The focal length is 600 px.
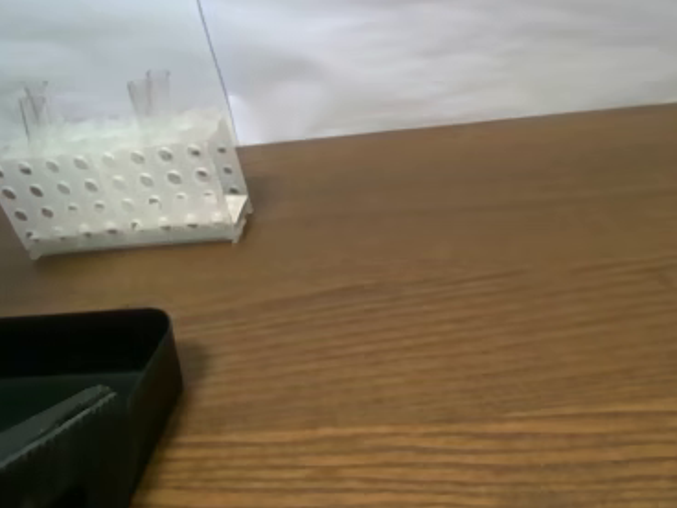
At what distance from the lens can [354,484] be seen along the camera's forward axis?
28.8cm

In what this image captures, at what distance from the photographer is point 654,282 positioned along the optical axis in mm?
358

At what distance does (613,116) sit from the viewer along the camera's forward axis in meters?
0.563

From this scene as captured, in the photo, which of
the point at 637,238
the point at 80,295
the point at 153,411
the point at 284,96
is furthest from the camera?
the point at 284,96

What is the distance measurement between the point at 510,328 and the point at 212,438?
0.580ft

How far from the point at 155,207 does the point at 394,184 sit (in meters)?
0.195

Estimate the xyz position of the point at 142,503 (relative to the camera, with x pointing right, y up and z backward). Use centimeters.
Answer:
(-9.2, -11.9, -30.6)

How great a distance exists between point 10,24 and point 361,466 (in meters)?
0.560

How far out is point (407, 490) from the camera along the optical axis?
0.279m

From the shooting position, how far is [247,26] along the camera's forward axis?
0.587 m

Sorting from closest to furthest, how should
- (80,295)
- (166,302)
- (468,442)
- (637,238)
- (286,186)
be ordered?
1. (468,442)
2. (637,238)
3. (166,302)
4. (80,295)
5. (286,186)

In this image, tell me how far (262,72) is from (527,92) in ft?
0.870

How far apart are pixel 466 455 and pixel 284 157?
39.8 centimetres

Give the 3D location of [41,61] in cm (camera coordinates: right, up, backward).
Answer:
(-29.1, 19.1, -63.4)

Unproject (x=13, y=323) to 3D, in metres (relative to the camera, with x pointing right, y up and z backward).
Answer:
(-0.190, -0.040, -0.385)

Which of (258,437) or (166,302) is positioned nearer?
(258,437)

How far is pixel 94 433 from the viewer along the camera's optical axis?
0.304 ft

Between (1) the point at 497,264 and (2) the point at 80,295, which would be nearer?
(1) the point at 497,264

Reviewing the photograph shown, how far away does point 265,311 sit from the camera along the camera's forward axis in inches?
16.21

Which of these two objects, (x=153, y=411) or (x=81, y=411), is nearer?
(x=81, y=411)

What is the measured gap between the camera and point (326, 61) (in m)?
0.595

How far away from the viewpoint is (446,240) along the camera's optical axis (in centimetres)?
44.2

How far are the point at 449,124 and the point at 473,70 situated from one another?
0.198 feet
